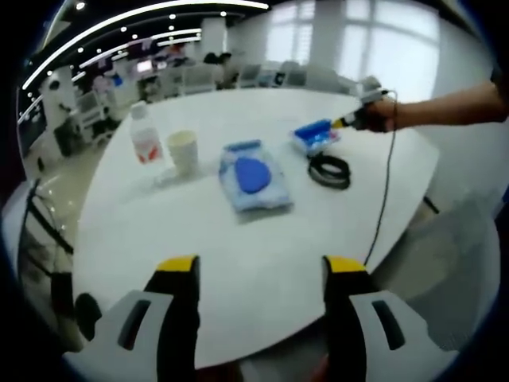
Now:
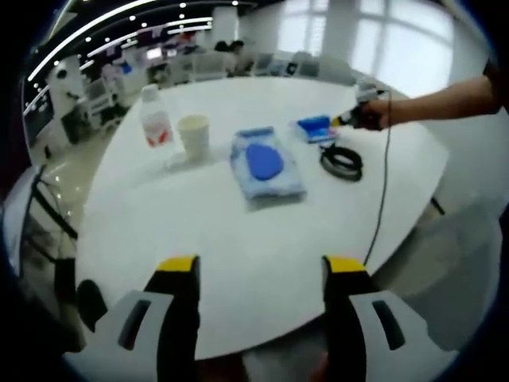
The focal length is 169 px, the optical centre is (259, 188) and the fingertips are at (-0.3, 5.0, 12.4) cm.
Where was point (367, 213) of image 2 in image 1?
[356, 219]
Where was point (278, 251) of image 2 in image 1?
[270, 262]
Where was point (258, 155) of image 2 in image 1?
[246, 169]
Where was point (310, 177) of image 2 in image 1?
[298, 188]
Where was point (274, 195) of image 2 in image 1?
[262, 208]
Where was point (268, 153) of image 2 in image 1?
[256, 166]
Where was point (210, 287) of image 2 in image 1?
[208, 295]
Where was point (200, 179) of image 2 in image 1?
[190, 194]
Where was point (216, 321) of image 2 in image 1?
[215, 329]
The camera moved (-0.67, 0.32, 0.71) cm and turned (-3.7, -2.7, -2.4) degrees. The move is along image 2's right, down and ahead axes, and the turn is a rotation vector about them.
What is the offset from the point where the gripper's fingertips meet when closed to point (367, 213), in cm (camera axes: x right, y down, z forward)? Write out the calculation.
Match in image 1: (356, 219)
Lens distortion: too large to triangulate
Depth by eye ≈ 27.7 cm
Right of the camera ≈ 20.8 cm
Down from the camera ≈ 4.9 cm
From the fingertips = (right, down, depth) − fingertips = (20.8, 4.9, 27.7) − (-0.3, 5.0, 12.4) = (21.1, -0.1, 15.3) cm
Between the fingers? no
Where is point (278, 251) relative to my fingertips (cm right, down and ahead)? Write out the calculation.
Match in image 1: (270, 262)
Lens distortion: small
Without the rotation = (270, 262) rotated by (3.7, 2.7, 2.4) degrees = (275, 250)
Parallax in x = 275 − 278 = -3 px, too small to triangulate
Depth by eye ≈ 22.4 cm
Right of the camera ≈ 2.7 cm
Down from the camera ≈ 8.9 cm
From the fingertips = (right, down, depth) − fingertips = (2.7, 8.9, 22.4) − (-0.3, 5.0, 12.4) = (3.0, 3.9, 10.0) cm
Between the fingers? no
